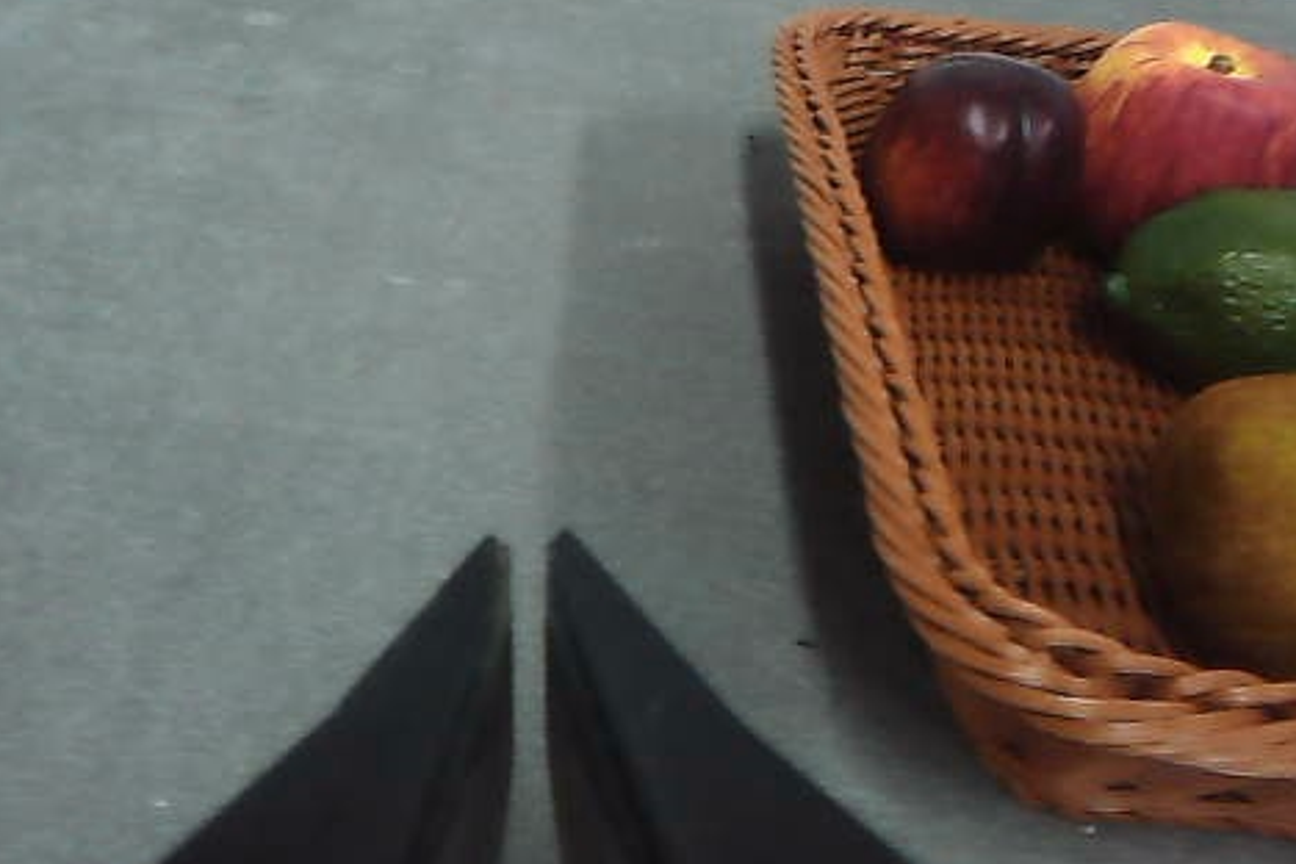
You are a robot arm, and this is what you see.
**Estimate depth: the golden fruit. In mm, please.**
249 mm

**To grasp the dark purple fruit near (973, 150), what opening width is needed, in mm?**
61 mm

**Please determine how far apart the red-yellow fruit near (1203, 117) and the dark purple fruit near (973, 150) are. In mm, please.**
64 mm

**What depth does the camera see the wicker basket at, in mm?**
236 mm

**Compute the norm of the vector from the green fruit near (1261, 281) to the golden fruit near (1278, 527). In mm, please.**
93 mm

